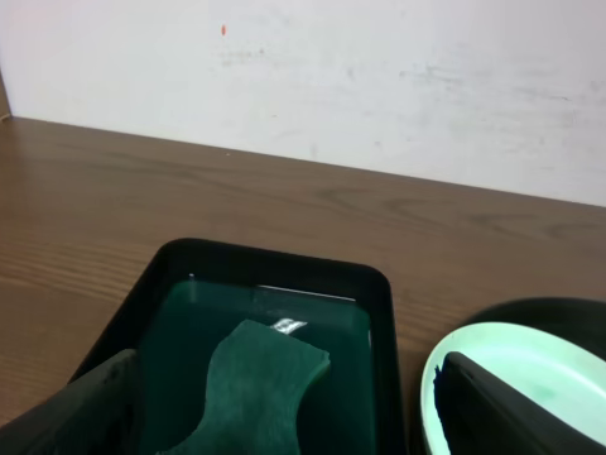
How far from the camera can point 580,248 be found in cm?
48.8

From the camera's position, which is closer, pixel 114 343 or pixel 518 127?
pixel 114 343

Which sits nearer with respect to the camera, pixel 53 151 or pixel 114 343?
pixel 114 343

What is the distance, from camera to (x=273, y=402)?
0.786ft

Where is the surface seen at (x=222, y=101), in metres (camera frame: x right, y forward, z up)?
(-0.115, 0.580, 0.178)

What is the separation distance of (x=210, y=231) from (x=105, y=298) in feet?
0.427

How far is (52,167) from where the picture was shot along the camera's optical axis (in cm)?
51.3

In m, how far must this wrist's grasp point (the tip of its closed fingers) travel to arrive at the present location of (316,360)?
0.182

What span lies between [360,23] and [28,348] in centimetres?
48.4

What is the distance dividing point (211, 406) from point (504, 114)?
50.7 cm

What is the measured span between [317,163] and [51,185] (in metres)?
0.351

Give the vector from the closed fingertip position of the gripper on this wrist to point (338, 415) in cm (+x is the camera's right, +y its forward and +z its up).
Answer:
(2.6, 17.0, -8.8)

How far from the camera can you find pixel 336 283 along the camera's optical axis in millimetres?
348

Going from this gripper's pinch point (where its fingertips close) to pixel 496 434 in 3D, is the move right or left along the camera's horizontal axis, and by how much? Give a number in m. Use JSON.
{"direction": "right", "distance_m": 0.035}

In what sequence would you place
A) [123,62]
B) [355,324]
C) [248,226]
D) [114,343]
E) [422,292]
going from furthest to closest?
[123,62]
[248,226]
[422,292]
[355,324]
[114,343]

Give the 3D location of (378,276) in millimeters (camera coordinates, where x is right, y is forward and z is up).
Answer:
(60, 329, -39)

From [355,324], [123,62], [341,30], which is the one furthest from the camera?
[123,62]

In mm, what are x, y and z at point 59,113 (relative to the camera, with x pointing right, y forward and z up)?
(-378, 622, 177)

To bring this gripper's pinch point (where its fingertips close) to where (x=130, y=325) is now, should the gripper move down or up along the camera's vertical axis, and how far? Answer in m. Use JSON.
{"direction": "down", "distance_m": 0.035}

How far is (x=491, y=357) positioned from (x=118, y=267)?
31.7 centimetres

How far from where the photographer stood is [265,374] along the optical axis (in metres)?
0.253

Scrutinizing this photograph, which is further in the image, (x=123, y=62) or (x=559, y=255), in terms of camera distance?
(x=123, y=62)

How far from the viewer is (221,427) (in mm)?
223

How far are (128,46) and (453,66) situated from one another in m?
0.435

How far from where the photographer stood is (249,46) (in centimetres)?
53.7

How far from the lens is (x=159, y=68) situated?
56.7 cm

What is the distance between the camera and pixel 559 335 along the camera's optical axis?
349mm
